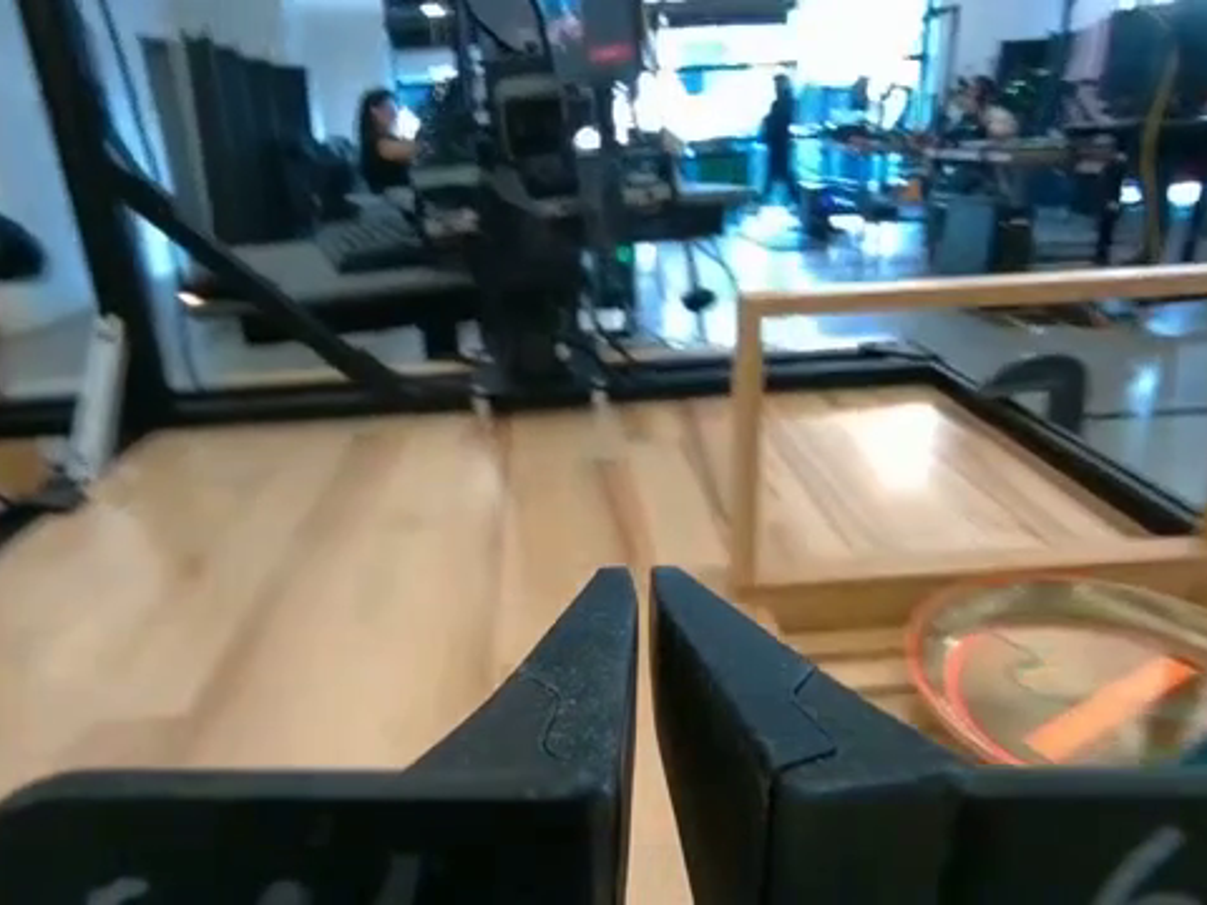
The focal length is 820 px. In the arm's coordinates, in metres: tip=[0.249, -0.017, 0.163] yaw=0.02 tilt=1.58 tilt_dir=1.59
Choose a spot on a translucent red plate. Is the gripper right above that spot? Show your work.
Translucent red plate: at (1082, 674)
Spot straight below the gripper: below the image
Gap right in the image ≈ 0.205 m
Gap up in the image ≈ 0.206 m
Image right, in the arm's axes = (cos(yaw), sin(yaw)) = (cos(0.02), sin(0.02)) = (1.000, 0.020)
Image up, in the arm's axes = (-sin(yaw), cos(yaw)) = (-0.020, 1.000)
Move = gap right × image right + gap up × image up = 0.205 × (1.000, 0.020) + 0.206 × (-0.020, 1.000) = (0.201, 0.210) m
Goal = tip + move = (0.249, -0.017) + (0.201, 0.210) = (0.450, 0.193) m
Distance to move = √(0.201² + 0.210²) = 0.291 m
Lined up (within 0.02 m)? 0.291 ≥ 0.02, so no
